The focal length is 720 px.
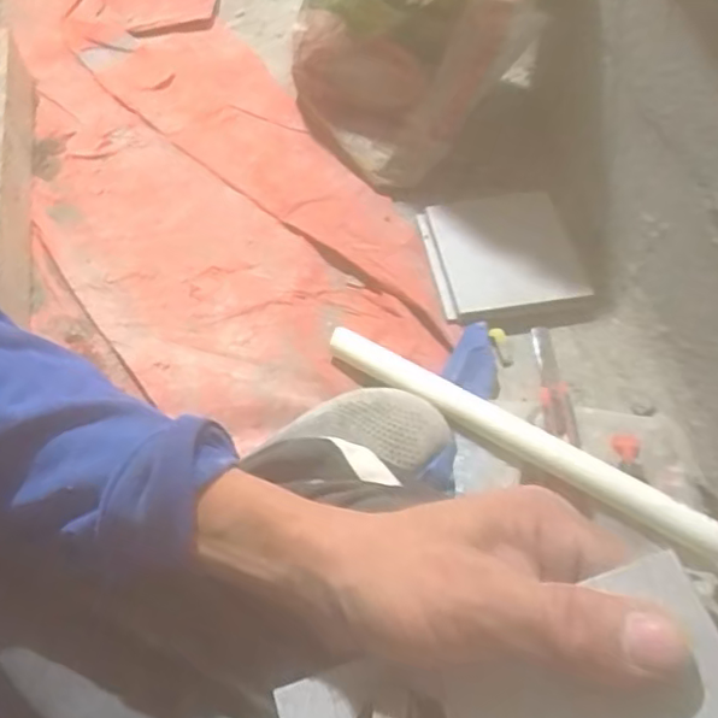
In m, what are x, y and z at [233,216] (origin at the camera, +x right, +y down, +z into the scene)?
(-0.157, -0.179, 0.874)

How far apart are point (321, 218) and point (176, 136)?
9.69 inches

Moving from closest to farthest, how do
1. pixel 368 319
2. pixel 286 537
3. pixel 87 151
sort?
1. pixel 286 537
2. pixel 368 319
3. pixel 87 151

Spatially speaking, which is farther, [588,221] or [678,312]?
[588,221]

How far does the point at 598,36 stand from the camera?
2.429 feet

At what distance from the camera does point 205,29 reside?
39.05 inches

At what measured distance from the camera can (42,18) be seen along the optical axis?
100.6cm

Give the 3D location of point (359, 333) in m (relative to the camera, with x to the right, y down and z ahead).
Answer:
(-0.001, -0.031, 0.799)

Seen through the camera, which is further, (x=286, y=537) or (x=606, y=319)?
(x=606, y=319)

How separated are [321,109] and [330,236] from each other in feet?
0.608

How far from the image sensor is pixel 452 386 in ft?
2.440

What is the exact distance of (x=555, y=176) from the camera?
0.850 m

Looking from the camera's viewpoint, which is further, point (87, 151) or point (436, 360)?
point (87, 151)

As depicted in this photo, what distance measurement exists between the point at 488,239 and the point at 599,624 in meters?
0.648

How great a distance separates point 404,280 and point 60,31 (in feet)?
2.133

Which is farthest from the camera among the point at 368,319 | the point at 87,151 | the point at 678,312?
the point at 87,151

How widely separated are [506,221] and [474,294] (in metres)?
0.108

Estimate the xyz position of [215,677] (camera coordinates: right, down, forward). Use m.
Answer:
(-0.057, 0.122, 0.289)

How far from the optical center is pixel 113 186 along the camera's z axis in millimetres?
882

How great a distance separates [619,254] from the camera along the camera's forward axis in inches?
32.30

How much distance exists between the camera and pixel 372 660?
264 millimetres

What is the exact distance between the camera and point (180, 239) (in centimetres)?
85.4

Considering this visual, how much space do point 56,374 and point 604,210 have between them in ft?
2.242
